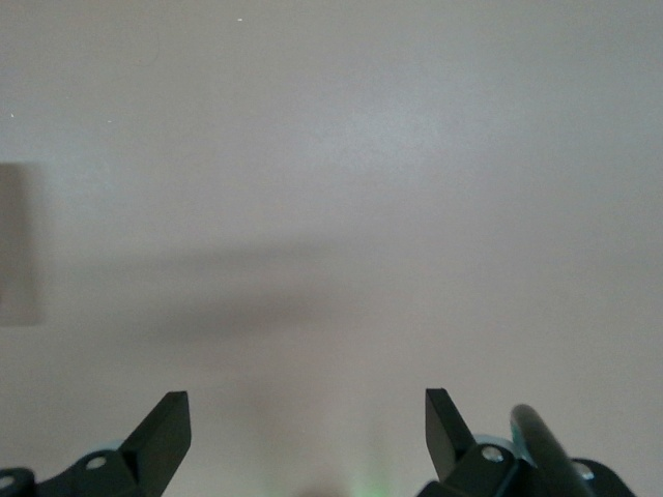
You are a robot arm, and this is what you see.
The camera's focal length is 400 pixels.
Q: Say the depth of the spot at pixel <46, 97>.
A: Looks like 58.0 centimetres.
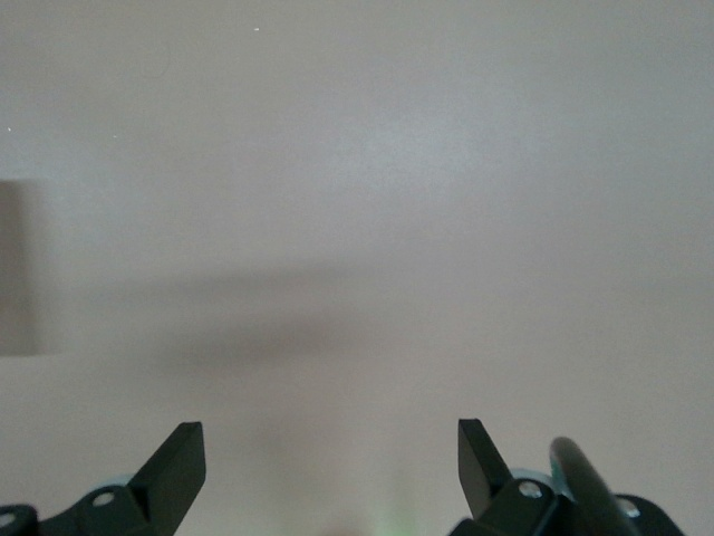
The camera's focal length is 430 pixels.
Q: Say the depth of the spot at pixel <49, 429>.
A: Looks like 64.9 centimetres.
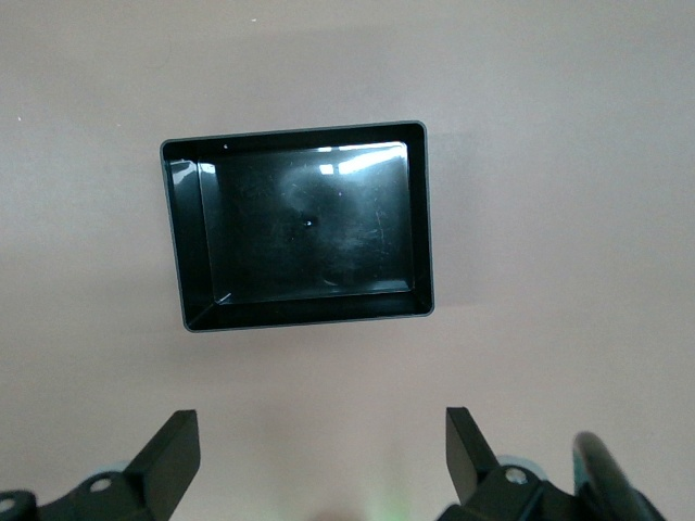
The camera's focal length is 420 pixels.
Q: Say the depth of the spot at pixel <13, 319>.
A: Looks like 63.9 centimetres.
